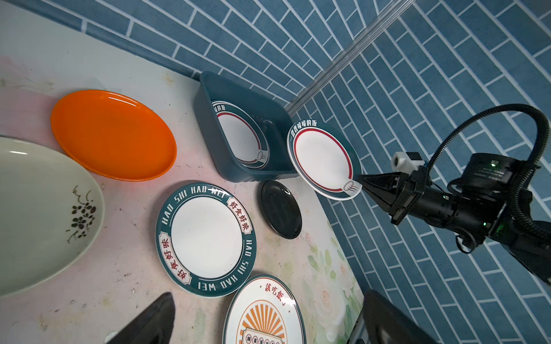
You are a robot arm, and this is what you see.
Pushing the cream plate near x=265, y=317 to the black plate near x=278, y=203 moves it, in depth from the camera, farther
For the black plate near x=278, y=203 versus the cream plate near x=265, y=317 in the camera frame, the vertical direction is up.
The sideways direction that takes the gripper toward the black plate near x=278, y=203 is right.
